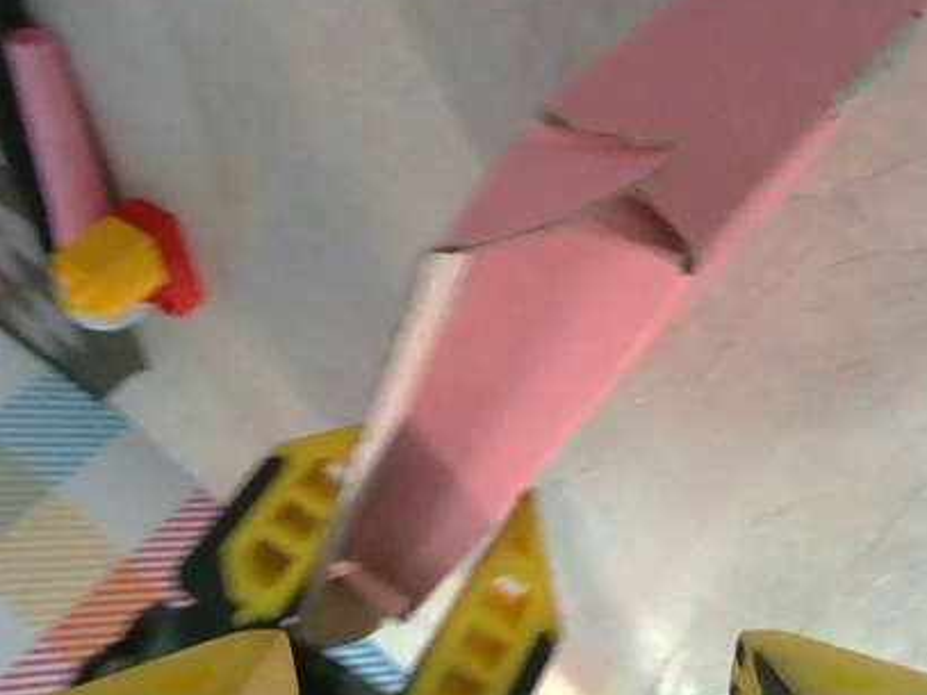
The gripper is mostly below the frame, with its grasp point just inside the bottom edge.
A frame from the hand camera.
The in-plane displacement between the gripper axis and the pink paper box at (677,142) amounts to 2.1 centimeters right and 4.5 centimeters up.
